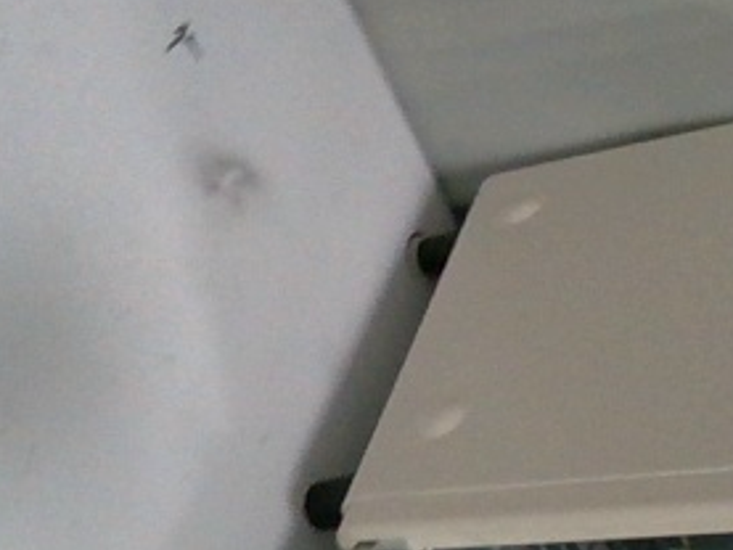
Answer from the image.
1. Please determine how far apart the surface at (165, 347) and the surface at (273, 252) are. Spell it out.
Seven centimetres.
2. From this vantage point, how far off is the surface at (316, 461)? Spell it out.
Thirty-eight centimetres.
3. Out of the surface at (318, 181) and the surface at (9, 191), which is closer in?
The surface at (9, 191).
